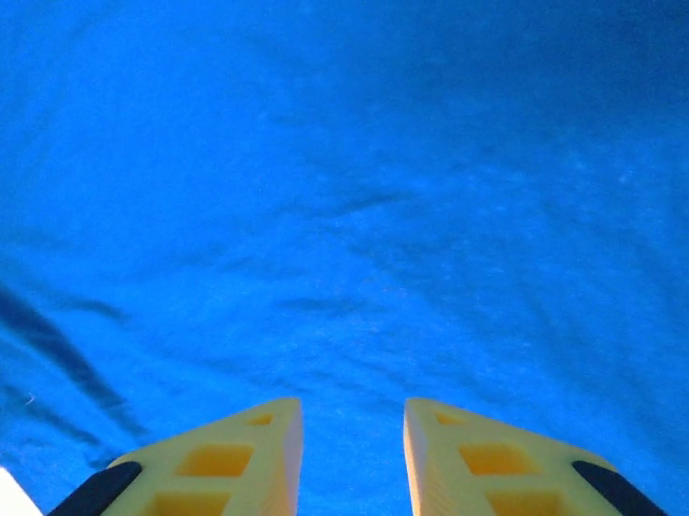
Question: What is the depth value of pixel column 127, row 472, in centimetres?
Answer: 6.1 cm

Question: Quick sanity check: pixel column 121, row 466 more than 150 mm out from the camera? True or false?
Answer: false

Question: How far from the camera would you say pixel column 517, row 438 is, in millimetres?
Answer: 70 mm

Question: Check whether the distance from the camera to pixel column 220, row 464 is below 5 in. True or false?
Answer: true

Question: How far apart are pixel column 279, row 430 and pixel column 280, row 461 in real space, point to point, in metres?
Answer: 0.006 m

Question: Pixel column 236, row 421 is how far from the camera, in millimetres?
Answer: 78 mm

